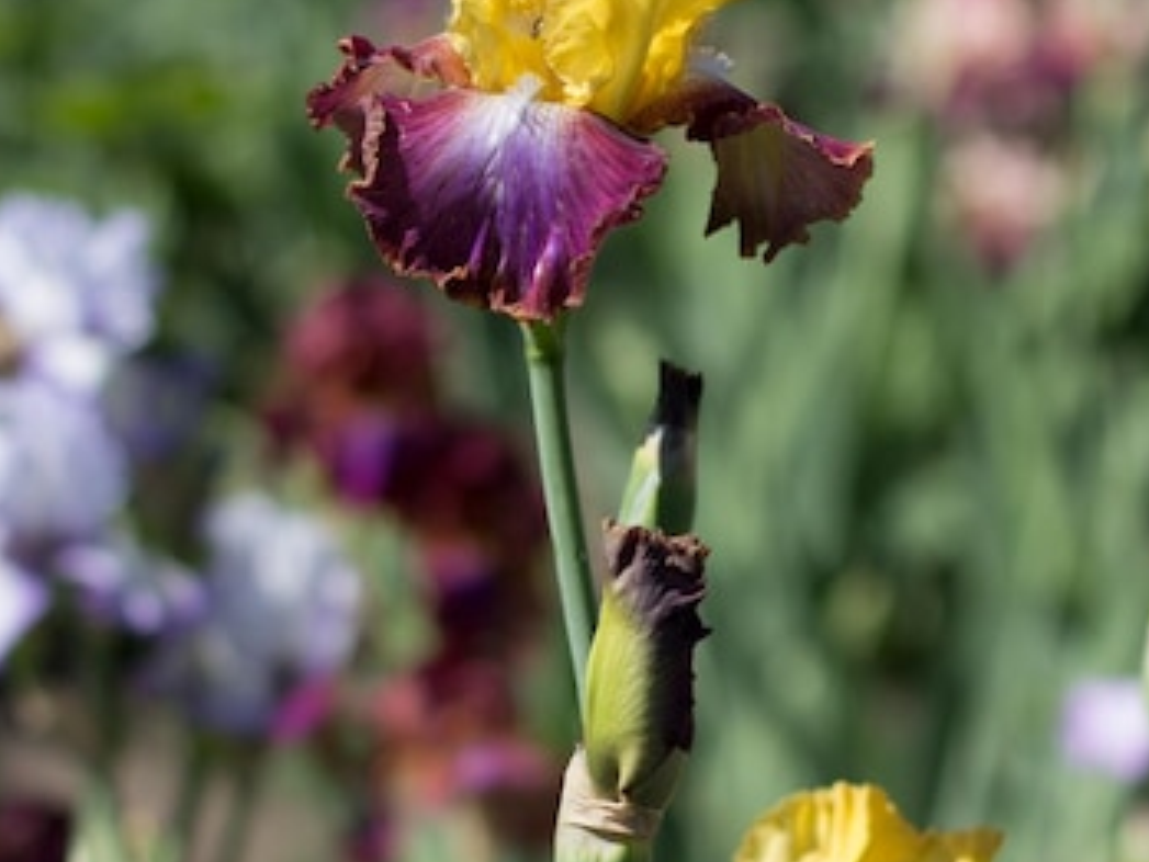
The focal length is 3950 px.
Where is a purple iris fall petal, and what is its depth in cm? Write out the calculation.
Location: (502, 195)
Edge pixels: (357, 185), (643, 202)
Size in pixels = √((643 − 357)² + (202 − 185)²) = 287 px
True size ≈ 6.3 cm
Distance from the camera = focal length × true size ÷ size in pixels = 3950 × 6.3 ÷ 287 = 86.7 cm
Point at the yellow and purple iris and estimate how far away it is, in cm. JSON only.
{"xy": [567, 87], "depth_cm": 88.5}
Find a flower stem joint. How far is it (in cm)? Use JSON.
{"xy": [630, 728], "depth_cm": 86.8}
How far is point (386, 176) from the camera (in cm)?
86.7
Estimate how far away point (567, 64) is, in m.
0.883
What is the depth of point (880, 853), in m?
0.969
